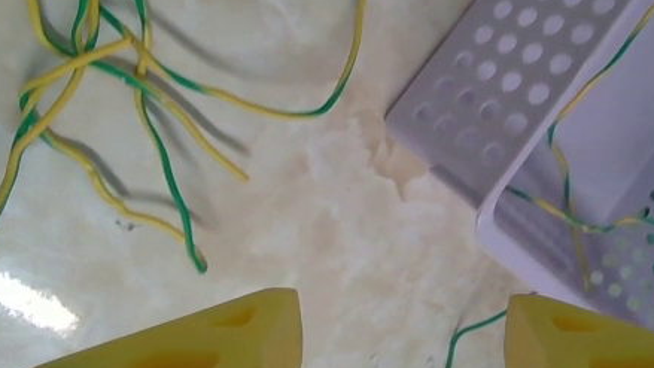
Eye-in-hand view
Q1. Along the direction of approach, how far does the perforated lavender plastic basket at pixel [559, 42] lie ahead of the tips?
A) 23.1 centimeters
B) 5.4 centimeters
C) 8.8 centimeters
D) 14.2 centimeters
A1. D

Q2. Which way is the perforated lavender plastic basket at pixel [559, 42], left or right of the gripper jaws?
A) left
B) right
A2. B

